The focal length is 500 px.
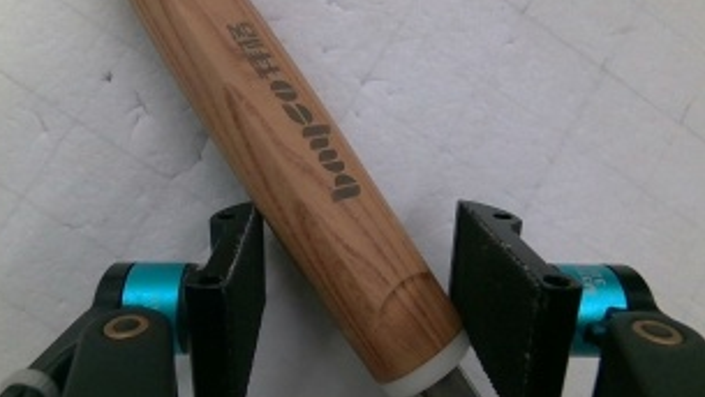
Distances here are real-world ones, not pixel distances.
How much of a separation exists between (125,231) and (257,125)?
0.044 meters

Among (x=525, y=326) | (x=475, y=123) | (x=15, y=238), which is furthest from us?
(x=475, y=123)

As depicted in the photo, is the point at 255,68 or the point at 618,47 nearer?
the point at 255,68

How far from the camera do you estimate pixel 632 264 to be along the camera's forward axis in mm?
125

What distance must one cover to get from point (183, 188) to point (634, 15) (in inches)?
4.62

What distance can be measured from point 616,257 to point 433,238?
0.150ft

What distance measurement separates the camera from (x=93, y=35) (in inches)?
4.13

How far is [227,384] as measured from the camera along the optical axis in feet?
0.220

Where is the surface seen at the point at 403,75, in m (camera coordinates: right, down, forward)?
(0.011, -0.028, 0.118)

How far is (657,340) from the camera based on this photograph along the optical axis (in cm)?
6.5

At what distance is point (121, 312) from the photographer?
0.065 meters

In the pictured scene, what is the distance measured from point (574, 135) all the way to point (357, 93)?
0.054 meters

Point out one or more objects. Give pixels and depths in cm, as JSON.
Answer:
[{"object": "wooden handle", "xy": [308, 151], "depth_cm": 8.1}]

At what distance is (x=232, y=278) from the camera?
6.8 cm

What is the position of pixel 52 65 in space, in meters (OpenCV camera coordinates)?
(-0.064, -0.028, 0.103)

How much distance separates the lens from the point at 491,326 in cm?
7.7

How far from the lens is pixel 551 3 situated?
0.418ft
